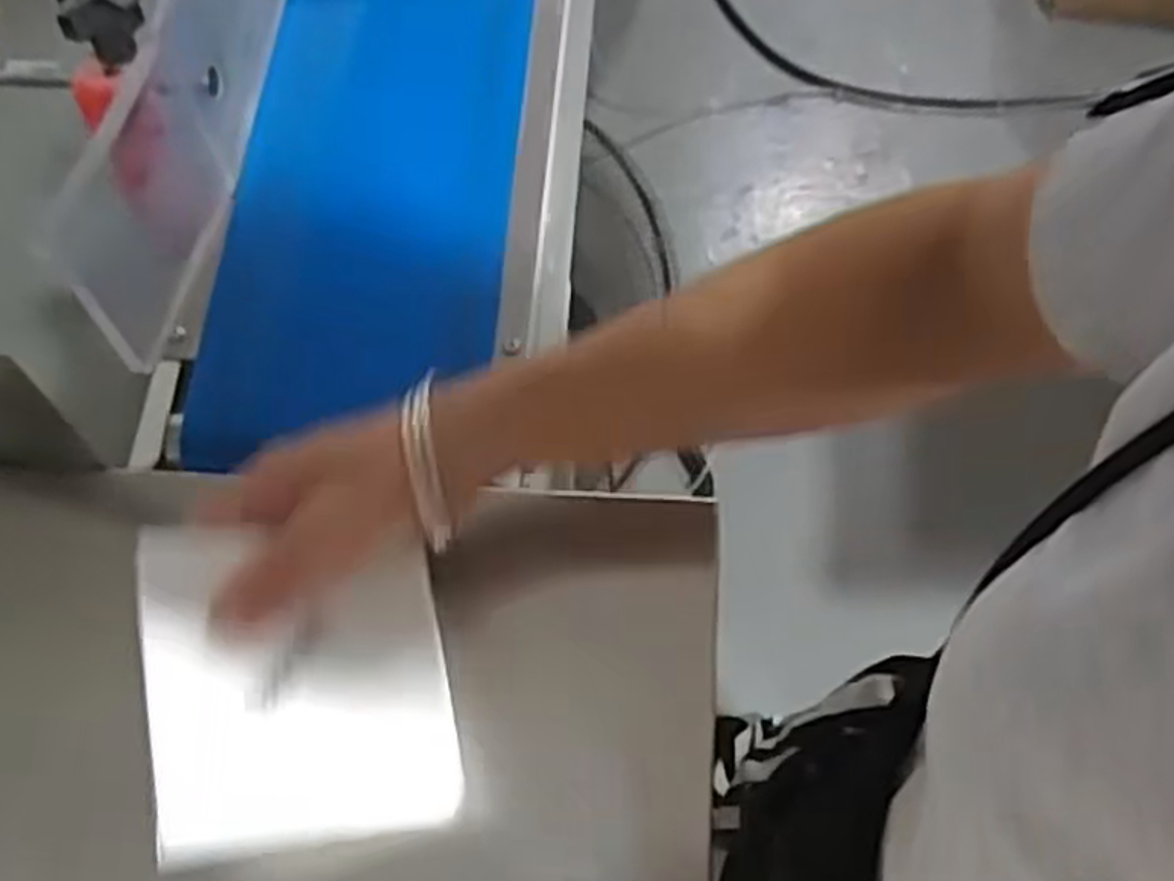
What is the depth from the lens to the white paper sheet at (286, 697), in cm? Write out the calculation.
Edges: (212, 527), (212, 865)
Real span across the view: about 13.7 cm
Apparent span = 865 - 527 = 338 px
Focal length: about 1060 px
Distance = focal length * real span / apparent span = 1060 * 13.7 / 338 = 43.0 cm
